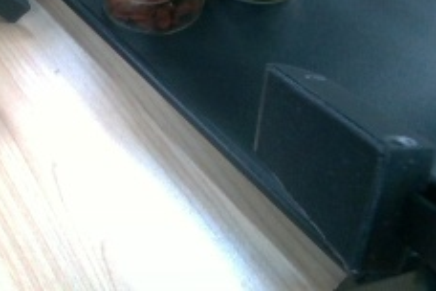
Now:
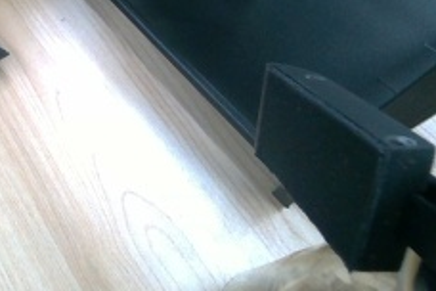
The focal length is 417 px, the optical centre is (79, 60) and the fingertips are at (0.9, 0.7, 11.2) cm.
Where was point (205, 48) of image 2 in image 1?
[229, 102]
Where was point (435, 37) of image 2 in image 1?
out of view
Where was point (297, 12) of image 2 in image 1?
[333, 52]
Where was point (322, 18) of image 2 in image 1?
[363, 57]
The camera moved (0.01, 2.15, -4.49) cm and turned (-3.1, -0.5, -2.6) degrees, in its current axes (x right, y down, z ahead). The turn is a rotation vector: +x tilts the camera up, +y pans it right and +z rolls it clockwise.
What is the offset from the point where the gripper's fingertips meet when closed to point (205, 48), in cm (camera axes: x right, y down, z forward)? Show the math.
In image 1: (229, 102)
Lens distortion: small
Without the rotation = (229, 102) rotated by (3.1, 0.5, 2.6) degrees = (231, 86)
Disparity in y = 86 - 48 = 38 px
Pixels from centre = 86 - 60 = 26 px
Depth = (focal length * move down - pixels from centre * move ahead) / disparity = (417 * 2.15 - 26 * (-4.49)) / 38 = (896.55 - (-116.74)) / 38 = 1013.29 / 38 = 26.7 cm
Right of the camera = (x - centre x) * depth / focal length = (205 - 79) * 26.7 / 417 = 8.1 cm
Down from the camera = (y - centre y) * depth / focal length = (48 - 60) * 26.7 / 417 = -0.8 cm
From the fingertips = (right, down, depth) - fingertips = (8.1, -0.8, 26.7) - (0.9, 0.7, 11.2) = (7.2, -1.5, 15.5) cm
Between the fingers? no
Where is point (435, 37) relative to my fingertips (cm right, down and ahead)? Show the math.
In image 1: out of view, so can't triangulate
Depth ~ 26.2 cm
Right of the camera ~ 22.6 cm
Down from the camera ~ -1.5 cm
From the fingertips = (right, down, depth) - fingertips = (22.6, -1.5, 26.2) - (0.9, 0.7, 11.2) = (21.7, -2.2, 15.0) cm
Between the fingers? no
